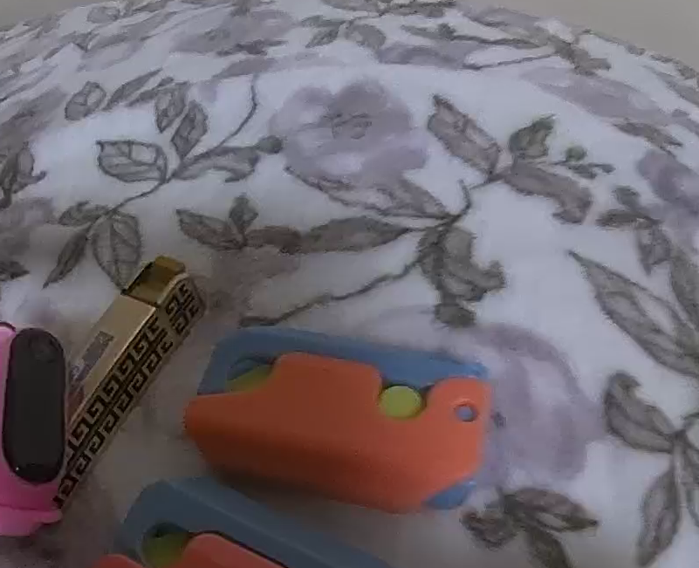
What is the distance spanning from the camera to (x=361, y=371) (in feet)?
0.41

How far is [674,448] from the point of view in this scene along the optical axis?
127 millimetres

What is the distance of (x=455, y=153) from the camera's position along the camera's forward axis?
8.15 inches

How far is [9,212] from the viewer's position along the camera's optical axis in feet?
0.70

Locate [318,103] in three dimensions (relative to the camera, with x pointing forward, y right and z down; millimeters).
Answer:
(235, -12, -83)

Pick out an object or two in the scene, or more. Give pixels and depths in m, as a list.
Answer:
- gold patterned bar [126,388]: 0.139 m
- pink watch [17,423]: 0.103 m
- white blanket [397,170]: 0.202 m

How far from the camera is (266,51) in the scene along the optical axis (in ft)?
0.92

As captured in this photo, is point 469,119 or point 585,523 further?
point 469,119

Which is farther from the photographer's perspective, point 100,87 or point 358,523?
point 100,87

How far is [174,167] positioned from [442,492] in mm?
169

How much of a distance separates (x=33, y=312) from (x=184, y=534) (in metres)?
0.11

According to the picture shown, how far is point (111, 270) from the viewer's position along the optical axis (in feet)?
0.59

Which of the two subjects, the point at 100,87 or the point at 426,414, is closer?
the point at 426,414

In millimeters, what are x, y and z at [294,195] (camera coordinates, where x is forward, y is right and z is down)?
(196, -19, -33)

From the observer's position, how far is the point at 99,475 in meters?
0.13

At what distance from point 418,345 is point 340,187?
7.3cm

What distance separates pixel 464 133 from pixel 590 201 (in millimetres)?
58

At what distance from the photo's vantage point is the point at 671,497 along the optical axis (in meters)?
0.12
